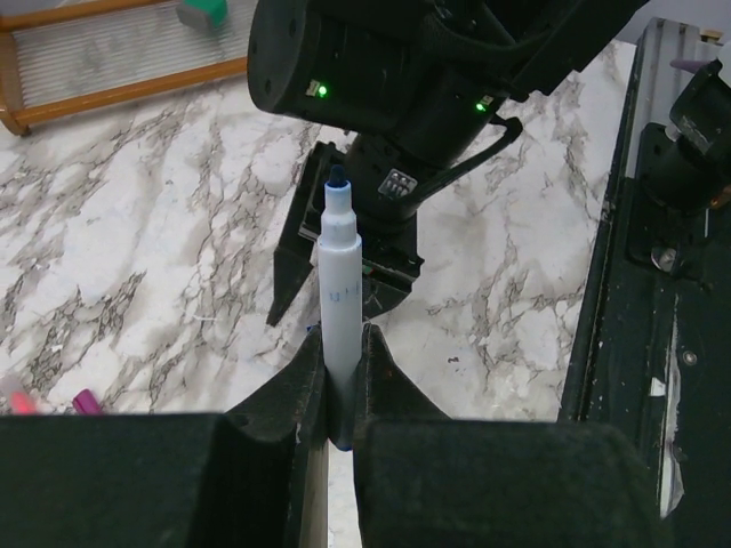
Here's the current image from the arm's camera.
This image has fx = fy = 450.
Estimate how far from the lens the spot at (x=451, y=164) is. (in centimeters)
25.1
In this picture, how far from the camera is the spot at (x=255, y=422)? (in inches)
2.8
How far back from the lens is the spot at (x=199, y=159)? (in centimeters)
46.6
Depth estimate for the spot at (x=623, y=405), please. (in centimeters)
36.6
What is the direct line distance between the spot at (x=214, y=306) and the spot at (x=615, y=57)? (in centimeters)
58.7
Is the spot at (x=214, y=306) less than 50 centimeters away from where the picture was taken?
Yep.
